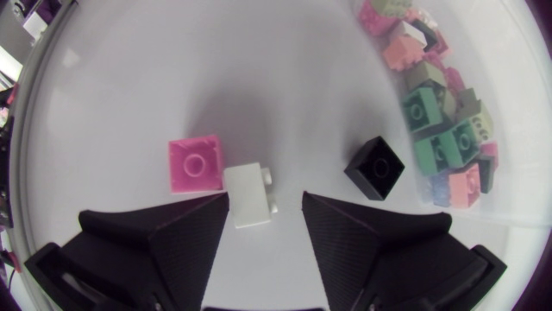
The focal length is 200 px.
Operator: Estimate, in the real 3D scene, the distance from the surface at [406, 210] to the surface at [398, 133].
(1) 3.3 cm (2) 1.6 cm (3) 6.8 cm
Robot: 3
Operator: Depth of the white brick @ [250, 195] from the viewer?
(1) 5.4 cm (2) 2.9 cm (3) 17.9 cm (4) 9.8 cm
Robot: 4
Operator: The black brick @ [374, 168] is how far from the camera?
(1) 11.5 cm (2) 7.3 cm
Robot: 1
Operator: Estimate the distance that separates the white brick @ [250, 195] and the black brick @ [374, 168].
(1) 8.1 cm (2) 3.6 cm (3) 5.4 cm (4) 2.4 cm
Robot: 1
